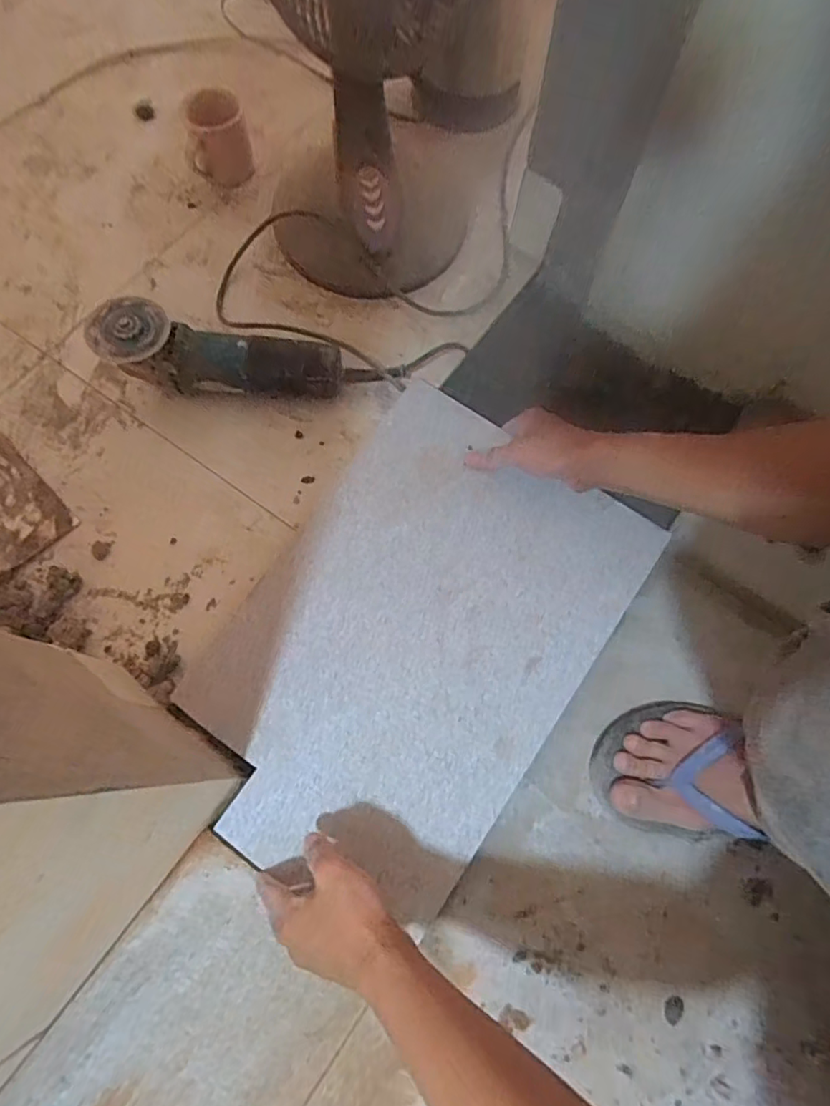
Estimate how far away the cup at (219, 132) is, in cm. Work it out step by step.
Opposite edges: (207, 87), (228, 189)
Physical span ≈ 13.5 cm
Span in the image = √((228 − 207)² + (189 − 87)²) = 104 px
Focal length ≈ 560 px
Depth = focal length × physical span ÷ span in the image = 560 × 13.5 ÷ 104 = 72.7 cm
